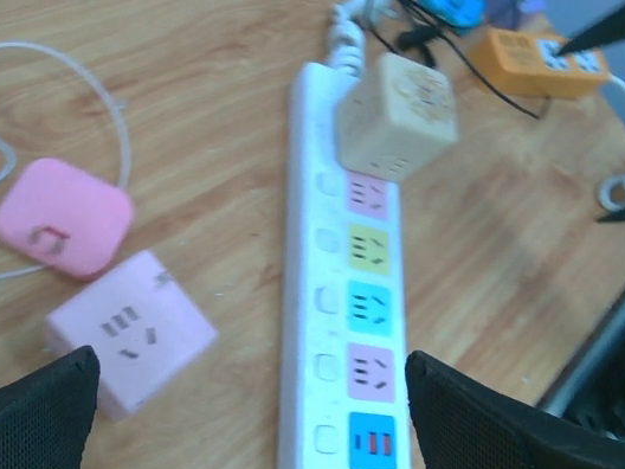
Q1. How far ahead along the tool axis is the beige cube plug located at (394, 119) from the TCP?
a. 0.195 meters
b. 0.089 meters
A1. a

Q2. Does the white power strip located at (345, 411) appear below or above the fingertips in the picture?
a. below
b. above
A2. a

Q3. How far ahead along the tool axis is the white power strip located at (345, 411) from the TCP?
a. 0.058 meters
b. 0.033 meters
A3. a

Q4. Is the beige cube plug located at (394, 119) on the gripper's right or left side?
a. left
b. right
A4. b

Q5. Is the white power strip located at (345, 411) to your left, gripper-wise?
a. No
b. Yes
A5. a

